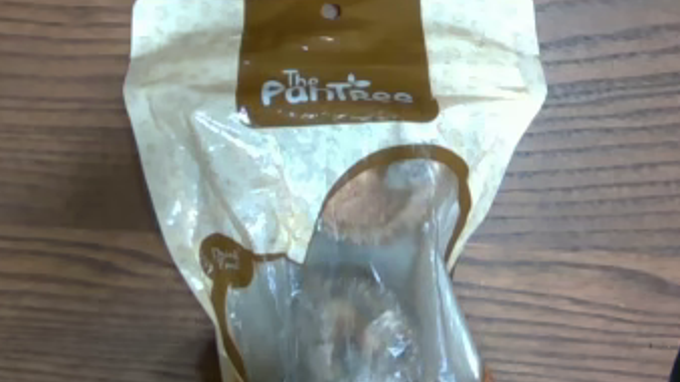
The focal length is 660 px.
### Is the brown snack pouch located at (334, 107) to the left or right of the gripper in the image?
Right.

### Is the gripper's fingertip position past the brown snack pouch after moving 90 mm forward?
Nope.

